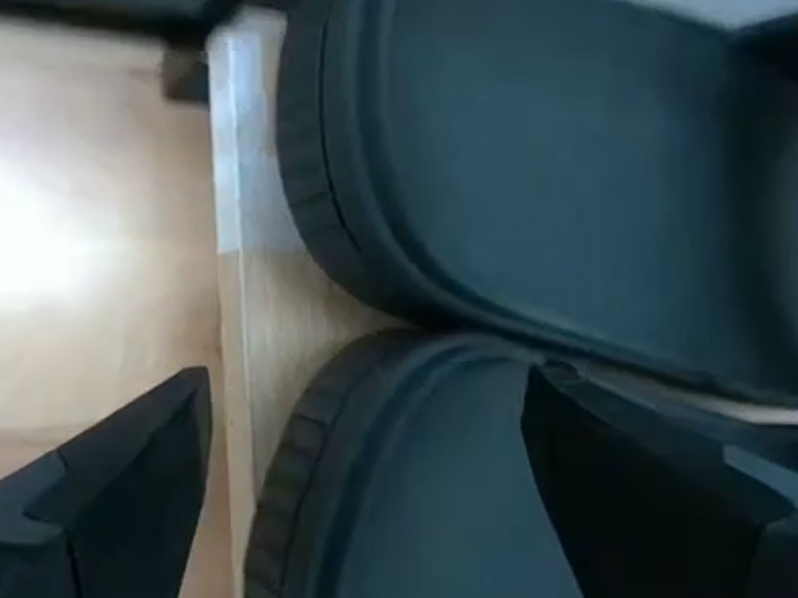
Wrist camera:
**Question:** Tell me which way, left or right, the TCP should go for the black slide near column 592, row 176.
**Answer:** right

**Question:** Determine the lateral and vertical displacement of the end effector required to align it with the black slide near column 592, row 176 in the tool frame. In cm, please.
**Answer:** 4.6 to the right, then 3.0 up

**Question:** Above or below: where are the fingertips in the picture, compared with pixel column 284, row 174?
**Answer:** below

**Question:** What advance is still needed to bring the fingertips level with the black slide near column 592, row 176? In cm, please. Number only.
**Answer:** 3.1

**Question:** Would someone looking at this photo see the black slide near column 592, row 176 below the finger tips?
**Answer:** no

